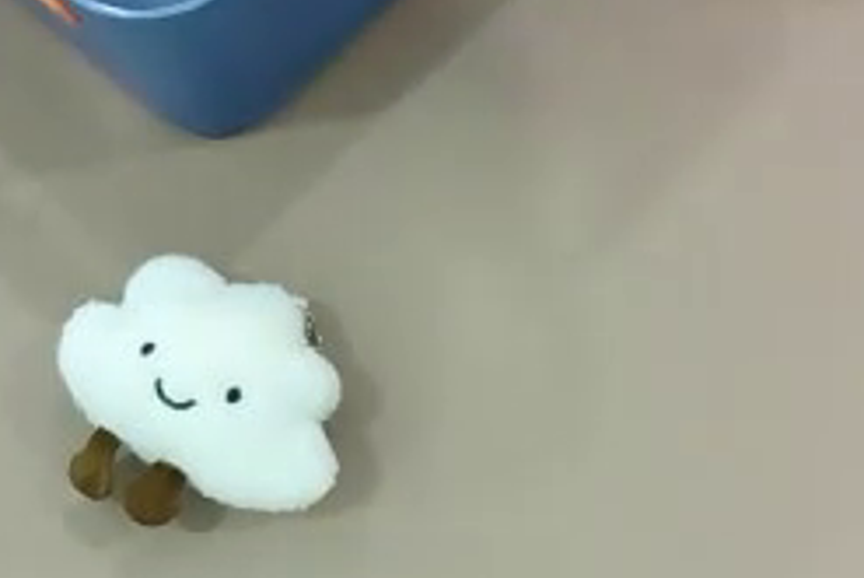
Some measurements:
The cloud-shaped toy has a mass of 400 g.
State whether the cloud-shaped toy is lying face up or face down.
Face up
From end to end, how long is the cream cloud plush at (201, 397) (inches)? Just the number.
3.8
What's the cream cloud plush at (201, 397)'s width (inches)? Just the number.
2.5
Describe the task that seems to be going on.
It may be picking up the cloud-shaped toy, perhaps to put it in the blue object that looks like a container, though no action is visible yet.
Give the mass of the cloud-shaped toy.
400 g
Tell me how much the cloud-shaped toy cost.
I can't tell its price from the photo.
